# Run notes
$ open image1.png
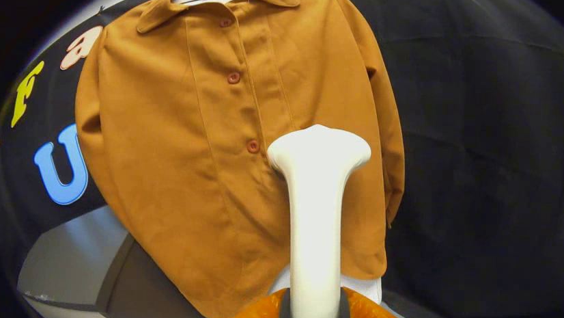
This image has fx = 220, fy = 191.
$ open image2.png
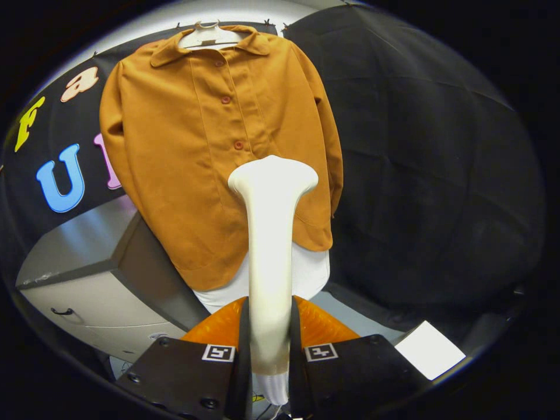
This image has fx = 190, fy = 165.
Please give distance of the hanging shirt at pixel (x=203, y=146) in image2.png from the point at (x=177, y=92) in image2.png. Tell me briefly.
Around 5.1 inches.
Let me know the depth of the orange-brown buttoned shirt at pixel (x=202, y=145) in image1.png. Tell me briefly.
Close to 10.0 inches.
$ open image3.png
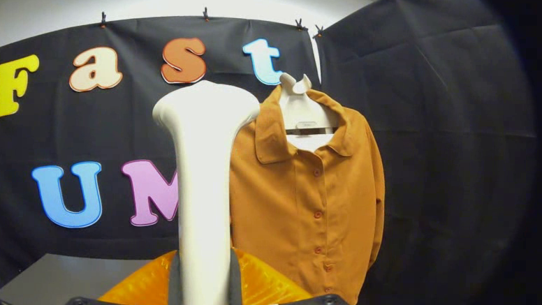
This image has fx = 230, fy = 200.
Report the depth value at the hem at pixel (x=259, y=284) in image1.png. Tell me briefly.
About 11.6 inches.
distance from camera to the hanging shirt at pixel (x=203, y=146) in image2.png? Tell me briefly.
11.2 inches or so.
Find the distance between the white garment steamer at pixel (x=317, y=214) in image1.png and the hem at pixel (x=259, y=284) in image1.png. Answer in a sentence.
It's about 9.9 inches.
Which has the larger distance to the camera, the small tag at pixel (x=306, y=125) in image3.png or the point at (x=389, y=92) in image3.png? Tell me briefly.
Probably the point at (x=389, y=92) in image3.png.
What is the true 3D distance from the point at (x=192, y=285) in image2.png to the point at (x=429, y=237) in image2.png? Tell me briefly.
Somewhere around 30.9 inches.
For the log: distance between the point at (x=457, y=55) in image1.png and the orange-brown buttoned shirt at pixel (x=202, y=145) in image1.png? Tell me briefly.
About 26.1 inches apart.
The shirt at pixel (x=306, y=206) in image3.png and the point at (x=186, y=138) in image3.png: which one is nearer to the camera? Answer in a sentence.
It looks like the point at (x=186, y=138) in image3.png is nearer.
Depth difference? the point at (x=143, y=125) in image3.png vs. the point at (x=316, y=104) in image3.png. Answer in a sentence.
The gap is 11.6 inches.
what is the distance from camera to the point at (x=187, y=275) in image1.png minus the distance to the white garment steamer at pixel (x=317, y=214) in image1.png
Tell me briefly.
Around 5.1 inches, I think.
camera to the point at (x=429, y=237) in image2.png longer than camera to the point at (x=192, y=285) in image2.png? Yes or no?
Yes.
